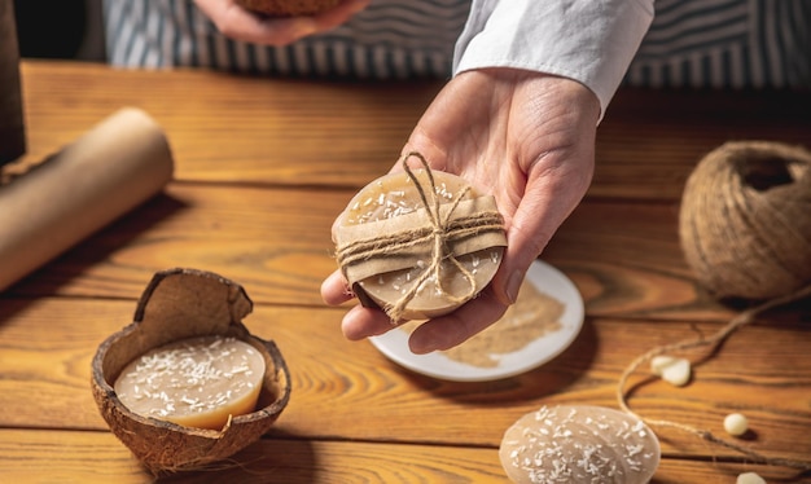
1. check: width of the coconut piece located at (172, 324) < 7.4 cm?
(a) Yes (b) No
b
2. How far does the coconut piece located at (172, 324) lie from the point of view of this shot?
(a) 44.7 cm (b) 85.4 cm (c) 23.4 cm
b
3. Give me the range from the camera to the white ceramic plate.
(a) 90.0 cm (b) 44.4 cm
a
